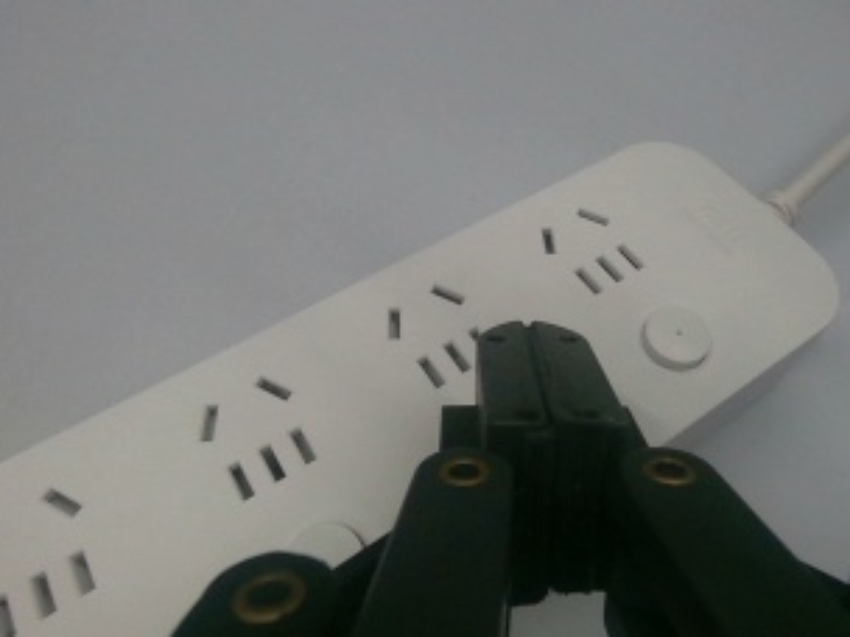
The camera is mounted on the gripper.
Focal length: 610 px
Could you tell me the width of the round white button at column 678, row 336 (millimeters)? around 14 mm
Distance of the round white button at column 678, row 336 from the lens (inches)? around 5 in
